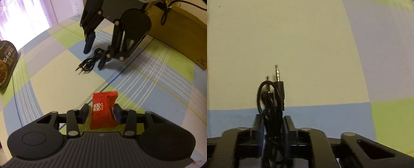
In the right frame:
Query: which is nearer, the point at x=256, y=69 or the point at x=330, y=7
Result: The point at x=256, y=69.
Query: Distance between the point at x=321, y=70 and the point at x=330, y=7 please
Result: About 8.2 cm.
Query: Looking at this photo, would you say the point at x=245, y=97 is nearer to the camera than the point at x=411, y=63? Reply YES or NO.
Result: YES.
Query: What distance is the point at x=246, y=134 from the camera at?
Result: About 9.9 cm.
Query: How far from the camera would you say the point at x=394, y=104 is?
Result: About 22.1 cm.
